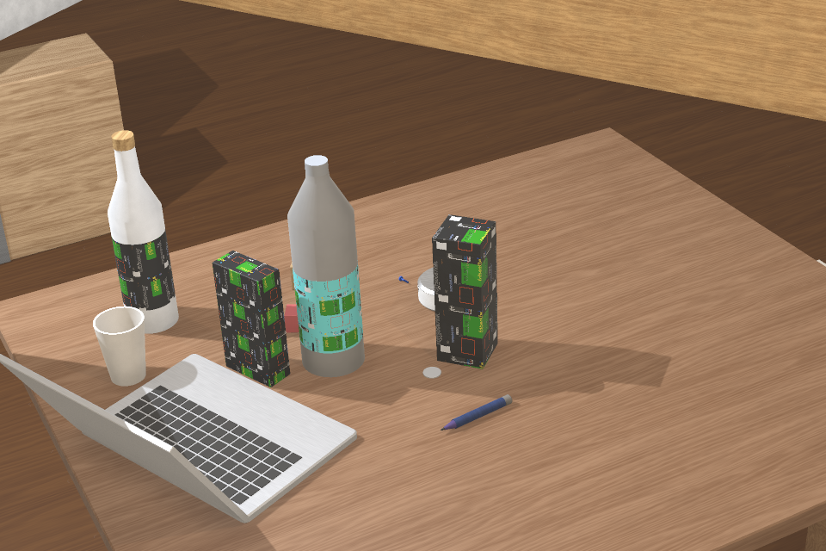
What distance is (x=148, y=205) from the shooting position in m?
1.984

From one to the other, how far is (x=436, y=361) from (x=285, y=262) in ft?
1.203

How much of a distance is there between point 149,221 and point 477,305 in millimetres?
473

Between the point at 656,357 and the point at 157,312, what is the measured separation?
0.714 metres

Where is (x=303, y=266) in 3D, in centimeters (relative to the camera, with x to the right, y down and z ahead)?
(-14.4, -1.2, 187.9)

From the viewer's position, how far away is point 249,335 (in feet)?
6.310

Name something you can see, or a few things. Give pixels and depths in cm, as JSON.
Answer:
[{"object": "box", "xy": [251, 318], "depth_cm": 190.3}]

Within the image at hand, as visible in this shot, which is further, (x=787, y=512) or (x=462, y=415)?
(x=462, y=415)

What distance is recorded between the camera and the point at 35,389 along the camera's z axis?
5.793ft

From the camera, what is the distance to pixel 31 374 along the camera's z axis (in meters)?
1.694

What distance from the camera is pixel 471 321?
1.927 m

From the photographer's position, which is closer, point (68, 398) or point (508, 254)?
point (68, 398)

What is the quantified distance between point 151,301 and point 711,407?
2.615ft

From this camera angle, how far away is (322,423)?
1855 millimetres

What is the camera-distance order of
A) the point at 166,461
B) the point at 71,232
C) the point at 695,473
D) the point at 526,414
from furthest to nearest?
1. the point at 71,232
2. the point at 526,414
3. the point at 695,473
4. the point at 166,461

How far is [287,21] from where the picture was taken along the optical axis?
17.293 feet

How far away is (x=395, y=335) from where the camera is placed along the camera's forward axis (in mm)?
2043

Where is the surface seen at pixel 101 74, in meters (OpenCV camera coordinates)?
(-0.818, -0.527, 3.742)
